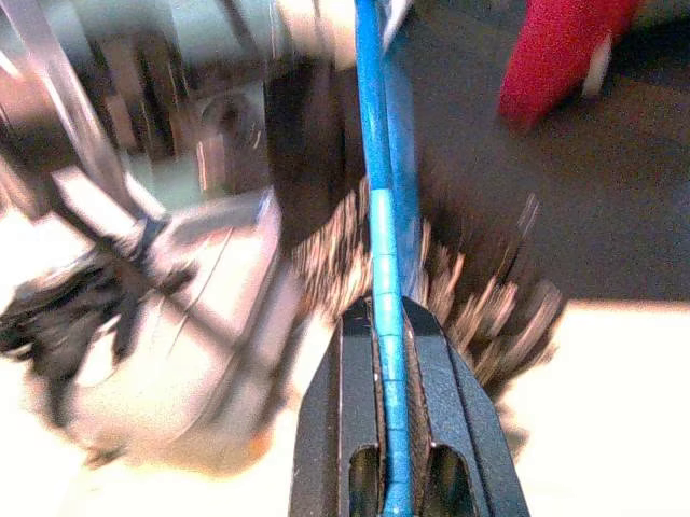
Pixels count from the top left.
direct distance the spot at pixel (238, 309)–the spot at pixel (452, 480) (centimetres):
71.2
farther object (the spot at pixel (387, 365) | the spot at pixel (602, 18)):
spot at pixel (602, 18)
measured depth of the spot at pixel (461, 442) (centimetres):
6.7
the spot at pixel (387, 365) to the spot at pixel (602, 18) straight line (centimetres):
121.0
range the spot at pixel (360, 436) to the spot at pixel (330, 351) (centimetres):
1.9
